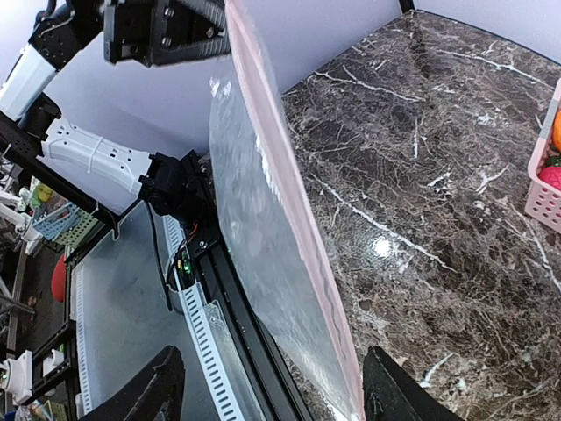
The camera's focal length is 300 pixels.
In the comparison between the surface at (400, 217) and the surface at (53, 289), the closer to the camera is the surface at (400, 217).
In camera coordinates, the surface at (56, 119) has a depth of 15.8 inches.
Relative to the camera, the surface at (79, 39) sits at a depth of 8.7 inches.
The distance between the lens and the surface at (110, 28) is 6.2 inches.
The surface at (78, 388) appears at a camera distance of 20.1 inches.
Seen from the camera, the surface at (450, 293) lies at a depth of 11.9 inches.
The vector from the surface at (400, 217) to the surface at (56, 119) has a length of 22.2 inches.
